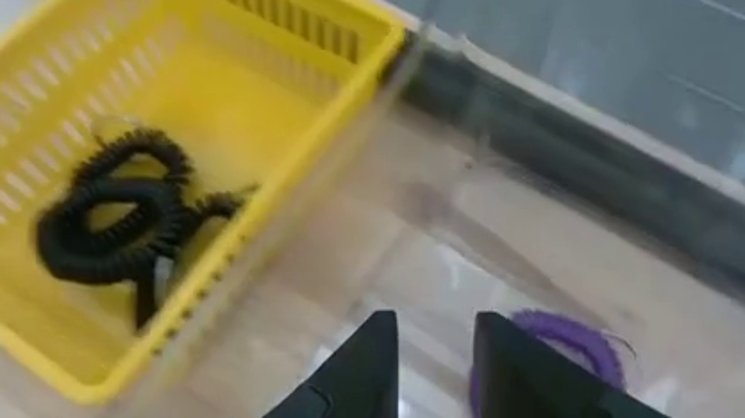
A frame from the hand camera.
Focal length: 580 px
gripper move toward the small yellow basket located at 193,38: 92 mm left; 47 mm up; 169 mm forward
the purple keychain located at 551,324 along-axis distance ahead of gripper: 84 mm
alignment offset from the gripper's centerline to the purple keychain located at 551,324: 49 mm right; 46 mm down
